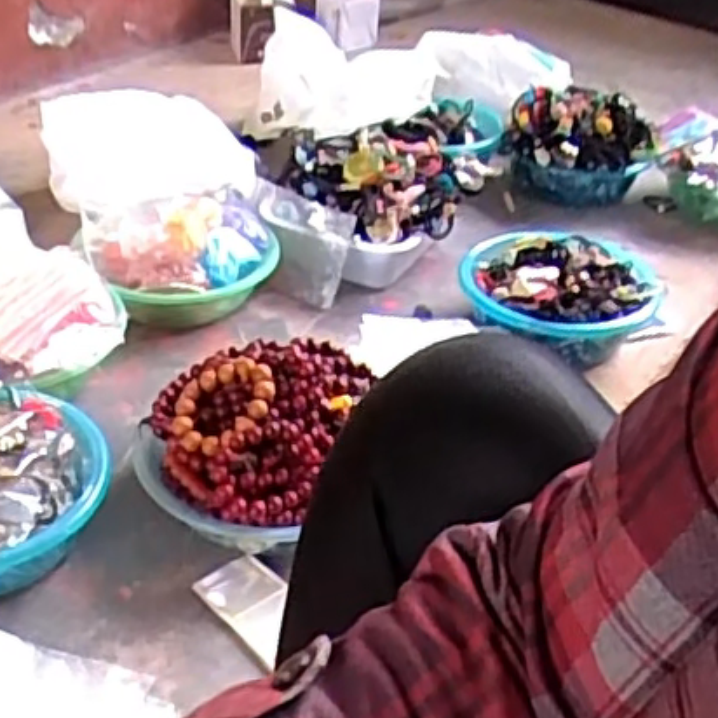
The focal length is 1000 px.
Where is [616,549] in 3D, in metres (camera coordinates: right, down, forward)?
(0.079, 0.059, 0.308)

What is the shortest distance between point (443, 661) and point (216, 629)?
1.612 ft

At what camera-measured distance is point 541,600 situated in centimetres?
34.8

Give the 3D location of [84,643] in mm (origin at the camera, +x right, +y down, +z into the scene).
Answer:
(-220, 228, 781)

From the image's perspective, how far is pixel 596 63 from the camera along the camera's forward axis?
207.4 centimetres

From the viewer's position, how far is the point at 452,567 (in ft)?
1.26

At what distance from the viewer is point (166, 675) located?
2.500 ft

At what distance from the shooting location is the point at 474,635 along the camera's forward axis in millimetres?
357

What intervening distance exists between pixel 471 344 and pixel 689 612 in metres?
0.21

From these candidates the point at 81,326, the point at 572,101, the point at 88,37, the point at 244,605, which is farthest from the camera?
the point at 88,37

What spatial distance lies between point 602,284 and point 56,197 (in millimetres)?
753

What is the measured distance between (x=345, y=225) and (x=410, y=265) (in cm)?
10.4

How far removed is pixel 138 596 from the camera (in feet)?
2.71

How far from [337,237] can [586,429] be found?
784 millimetres

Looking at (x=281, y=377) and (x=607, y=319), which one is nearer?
(x=281, y=377)

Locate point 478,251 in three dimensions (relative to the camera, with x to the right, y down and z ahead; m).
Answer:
(0.143, -0.128, 1.221)

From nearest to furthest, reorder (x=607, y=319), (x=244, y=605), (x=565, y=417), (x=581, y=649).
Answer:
(x=581, y=649)
(x=565, y=417)
(x=244, y=605)
(x=607, y=319)

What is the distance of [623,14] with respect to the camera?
8.260ft

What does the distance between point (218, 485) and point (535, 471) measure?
38.9 cm

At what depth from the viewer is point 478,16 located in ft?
7.84

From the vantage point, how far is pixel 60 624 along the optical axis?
2.594 ft

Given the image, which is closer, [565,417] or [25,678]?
[565,417]

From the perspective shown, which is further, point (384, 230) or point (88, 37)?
point (88, 37)
